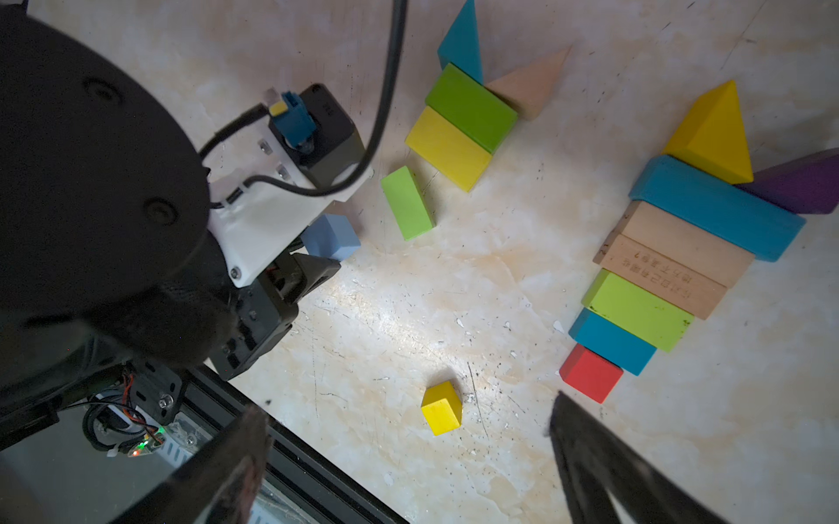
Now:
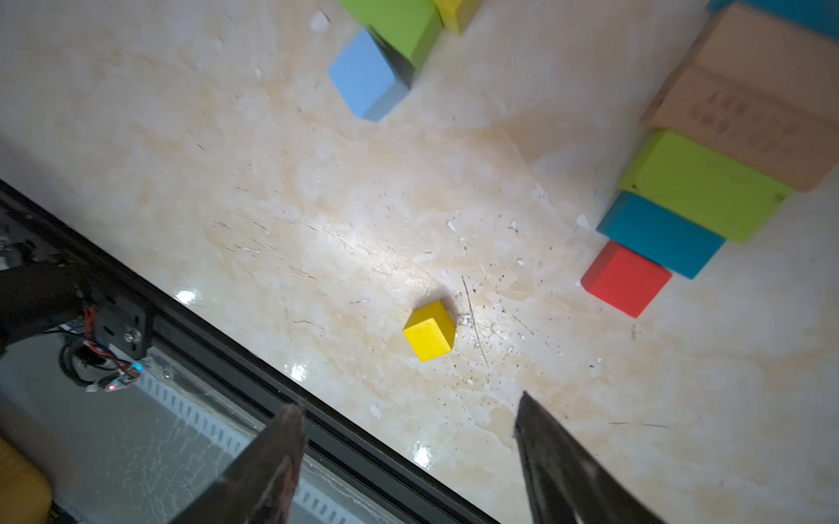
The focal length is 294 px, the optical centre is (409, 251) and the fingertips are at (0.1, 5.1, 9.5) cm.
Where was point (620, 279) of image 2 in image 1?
[587, 372]
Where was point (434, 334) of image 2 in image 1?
[447, 412]
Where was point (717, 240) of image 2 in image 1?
[651, 348]
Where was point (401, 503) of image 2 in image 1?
out of view
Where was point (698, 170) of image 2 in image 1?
[633, 300]
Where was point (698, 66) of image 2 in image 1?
[625, 235]
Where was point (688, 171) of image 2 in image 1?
[626, 300]
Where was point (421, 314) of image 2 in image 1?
[434, 392]
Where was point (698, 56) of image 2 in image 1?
[625, 229]
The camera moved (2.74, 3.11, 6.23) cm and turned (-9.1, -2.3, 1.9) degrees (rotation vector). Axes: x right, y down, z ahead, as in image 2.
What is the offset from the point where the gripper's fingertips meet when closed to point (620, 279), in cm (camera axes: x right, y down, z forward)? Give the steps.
Same point in image 1: (587, 372)
Lens distortion: small, but non-square pixels can throw off triangulation
Estimated depth: about 16.6 cm
Right of the camera = (x - centre x) * depth / focal length = (620 - 409) * 16.6 / 294 = 11.9 cm
Down from the camera = (y - centre y) * depth / focal length = (279 - 251) * 16.6 / 294 = 1.6 cm
From the fingertips = (right, down, depth) - fingertips = (11.9, 1.6, 16.6) - (0.1, 5.1, 9.5) = (11.8, -3.5, 7.1) cm
Between the fingers? no
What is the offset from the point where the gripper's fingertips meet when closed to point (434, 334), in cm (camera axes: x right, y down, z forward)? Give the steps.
Same point in image 1: (447, 412)
Lens distortion: small
Corrected for the turn = (447, 412) rotated by (9.1, 2.3, -1.9) degrees = (460, 355)
Parallax in x = 460 - 434 = 26 px
Pixels from centre = 460 - 409 = 51 px
Depth = (focal length * move right - pixels from centre * move ahead) / parallax = (294 * 2.74 - 51 * 6.23) / 26 = (805.56 - 317.73) / 26 = 487.83 / 26 = 18.8 cm
Right of the camera: about 1.6 cm
Down from the camera: about 4.9 cm
From the fingertips = (right, down, depth) - fingertips = (1.6, 4.9, 18.8) - (0.1, 5.1, 9.5) = (1.5, -0.2, 9.3) cm
Between the fingers? no
